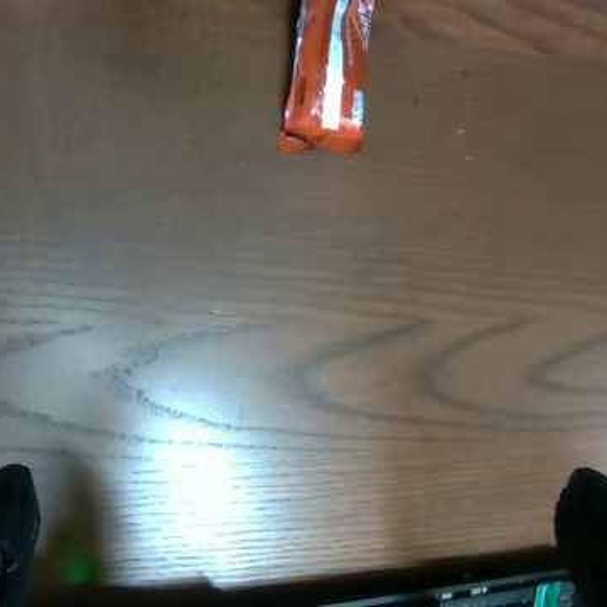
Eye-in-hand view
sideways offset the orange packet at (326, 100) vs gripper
18mm to the right
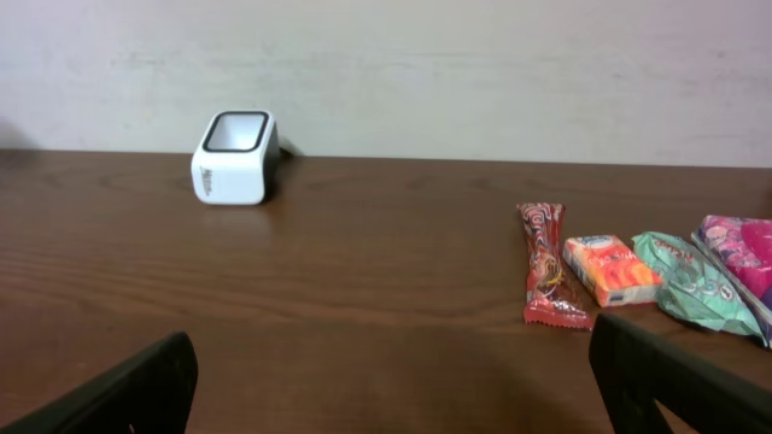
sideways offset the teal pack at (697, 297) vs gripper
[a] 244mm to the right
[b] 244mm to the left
[a] 244mm to the right
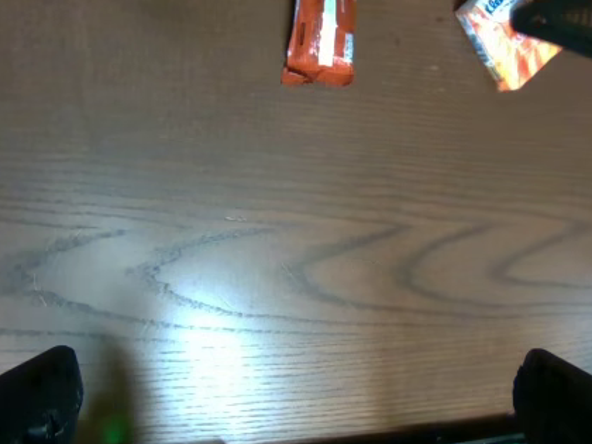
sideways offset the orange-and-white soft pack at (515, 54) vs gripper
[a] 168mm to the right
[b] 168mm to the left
[a] 168mm to the right
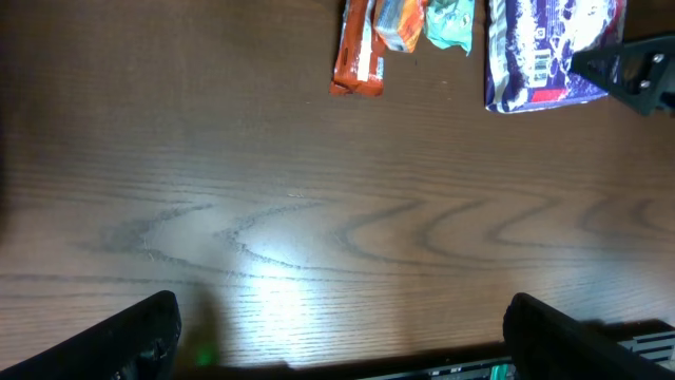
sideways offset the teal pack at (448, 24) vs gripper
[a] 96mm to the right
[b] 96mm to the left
[a] 96mm to the right
